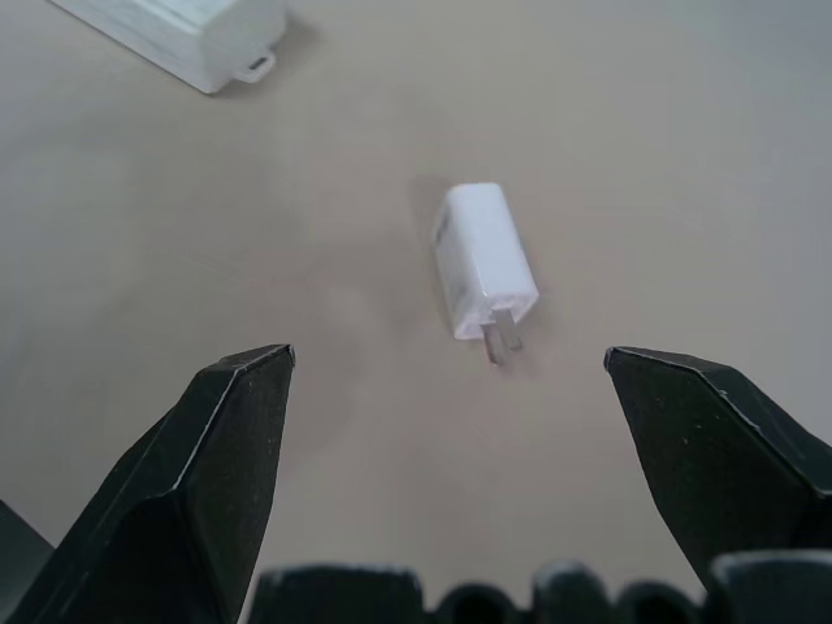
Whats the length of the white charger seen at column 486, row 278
approx. 7.0 cm
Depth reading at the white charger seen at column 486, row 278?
approx. 17.9 cm
